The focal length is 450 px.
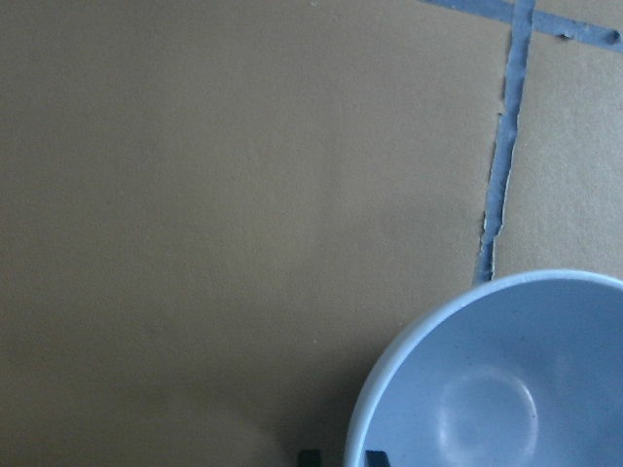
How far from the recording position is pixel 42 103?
179mm

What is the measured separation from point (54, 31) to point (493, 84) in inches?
7.36

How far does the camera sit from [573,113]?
20.8 centimetres

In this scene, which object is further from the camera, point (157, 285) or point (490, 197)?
point (490, 197)

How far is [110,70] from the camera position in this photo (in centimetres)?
18.4

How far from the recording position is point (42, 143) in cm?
17.8

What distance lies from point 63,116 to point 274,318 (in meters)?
0.12

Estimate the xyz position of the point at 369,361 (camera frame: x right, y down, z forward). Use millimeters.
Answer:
(25, 54, 194)

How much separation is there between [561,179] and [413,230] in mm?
73

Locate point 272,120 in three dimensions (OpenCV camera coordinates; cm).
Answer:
(-1.7, -4.9, 19.1)

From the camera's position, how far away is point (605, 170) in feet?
0.68

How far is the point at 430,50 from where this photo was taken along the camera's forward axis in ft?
0.66

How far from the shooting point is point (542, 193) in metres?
0.20

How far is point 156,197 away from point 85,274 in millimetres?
41

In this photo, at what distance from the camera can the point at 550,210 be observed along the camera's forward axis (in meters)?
0.20

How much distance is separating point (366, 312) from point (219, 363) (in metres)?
0.07

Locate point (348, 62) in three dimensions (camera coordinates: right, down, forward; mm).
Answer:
(16, -75, 196)

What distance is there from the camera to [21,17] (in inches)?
7.11

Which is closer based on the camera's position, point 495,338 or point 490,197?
point 495,338

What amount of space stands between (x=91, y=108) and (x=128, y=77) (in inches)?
0.78
